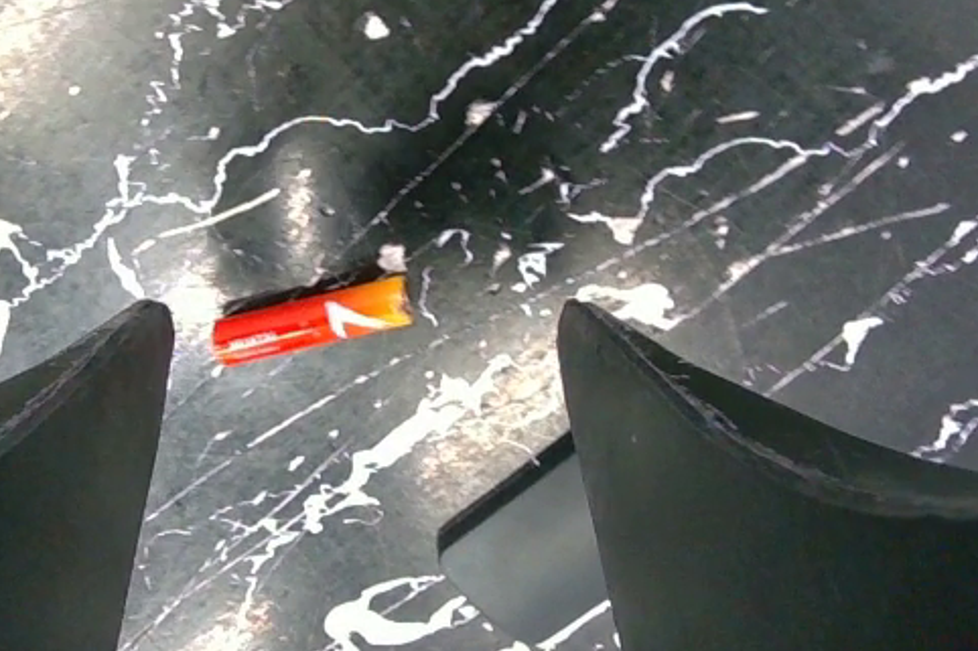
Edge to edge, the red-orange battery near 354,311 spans 10 millimetres.
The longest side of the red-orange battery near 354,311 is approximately 43 millimetres.
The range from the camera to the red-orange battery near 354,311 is 167 millimetres.
